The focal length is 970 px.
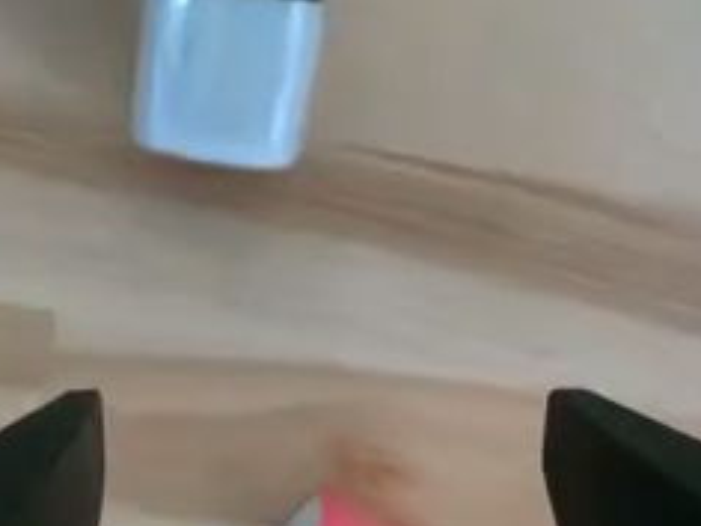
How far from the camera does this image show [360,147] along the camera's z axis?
18.3cm

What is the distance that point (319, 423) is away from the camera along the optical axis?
20.1 cm

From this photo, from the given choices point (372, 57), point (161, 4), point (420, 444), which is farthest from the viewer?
point (420, 444)

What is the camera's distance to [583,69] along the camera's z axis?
181 mm

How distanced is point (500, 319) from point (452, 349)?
0.011 m

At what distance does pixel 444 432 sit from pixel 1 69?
0.114 m

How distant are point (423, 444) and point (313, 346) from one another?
1.26 inches

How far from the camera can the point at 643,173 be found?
0.617ft

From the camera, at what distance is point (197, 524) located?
8.15 inches

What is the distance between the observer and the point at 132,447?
0.657 ft

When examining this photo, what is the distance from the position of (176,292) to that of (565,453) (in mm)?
104

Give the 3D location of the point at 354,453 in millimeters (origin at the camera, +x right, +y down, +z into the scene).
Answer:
(0, 40, 204)

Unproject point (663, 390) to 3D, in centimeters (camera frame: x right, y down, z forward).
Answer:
(6.3, 2.6, 20.3)

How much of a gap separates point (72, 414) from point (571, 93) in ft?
0.394

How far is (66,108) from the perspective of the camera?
0.579ft

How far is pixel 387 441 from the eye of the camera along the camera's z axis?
20.3 centimetres

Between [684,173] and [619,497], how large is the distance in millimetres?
110

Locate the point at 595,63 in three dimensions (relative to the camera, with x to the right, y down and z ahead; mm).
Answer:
(44, -36, 181)

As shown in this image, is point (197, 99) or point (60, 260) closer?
point (197, 99)

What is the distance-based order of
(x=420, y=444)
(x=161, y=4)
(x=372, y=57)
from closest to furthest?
1. (x=161, y=4)
2. (x=372, y=57)
3. (x=420, y=444)

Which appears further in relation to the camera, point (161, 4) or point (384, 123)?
point (384, 123)

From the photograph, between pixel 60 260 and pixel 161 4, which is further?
pixel 60 260

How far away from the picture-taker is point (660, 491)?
0.085 metres
